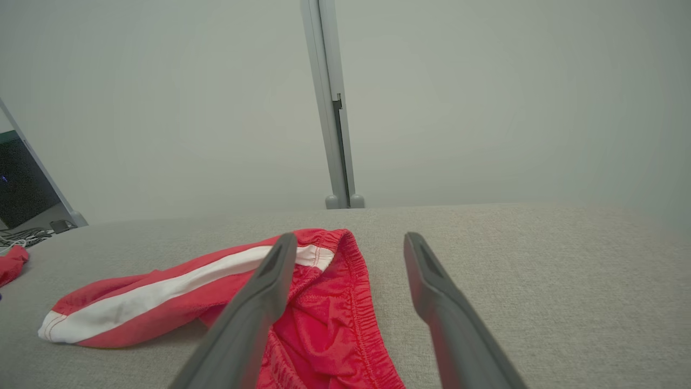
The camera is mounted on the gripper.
Between the point at (380, 227) and the point at (189, 292), the one more in the foreground is the point at (189, 292).
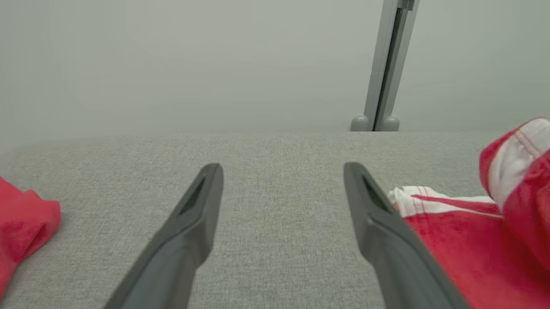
Between the point at (439, 277) and the point at (195, 87), the one more in the foreground is the point at (439, 277).
